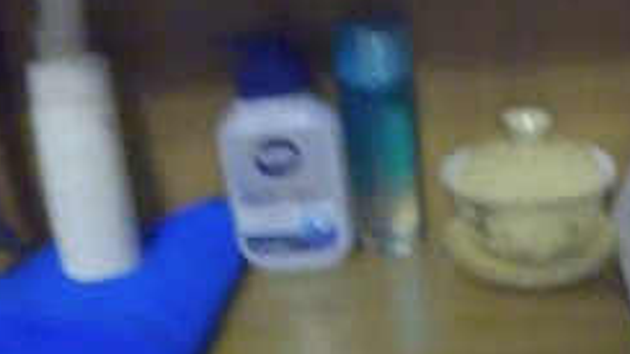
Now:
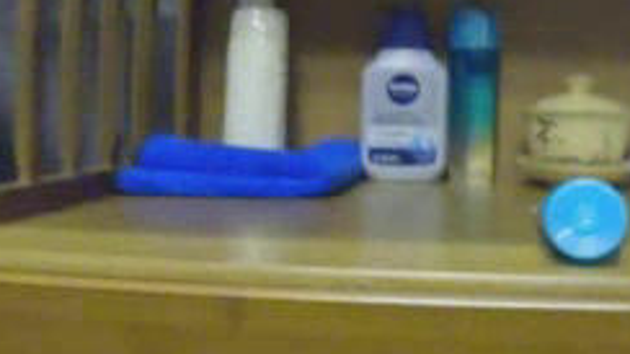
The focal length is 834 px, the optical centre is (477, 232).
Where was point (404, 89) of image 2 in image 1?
[278, 157]
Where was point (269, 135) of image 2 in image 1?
[114, 247]
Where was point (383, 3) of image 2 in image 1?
[237, 28]
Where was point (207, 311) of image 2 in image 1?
out of view
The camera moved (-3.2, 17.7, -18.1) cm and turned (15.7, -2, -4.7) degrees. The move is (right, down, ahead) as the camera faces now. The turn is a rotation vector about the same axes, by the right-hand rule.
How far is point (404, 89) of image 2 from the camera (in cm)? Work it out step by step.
Match in image 1: (278, 157)
Lens distortion: too large to triangulate
Depth by eye ~ 58.3 cm
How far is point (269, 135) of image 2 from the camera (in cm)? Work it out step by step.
Match in image 1: (114, 247)
Lens distortion: too large to triangulate
Depth by eye ~ 59.4 cm
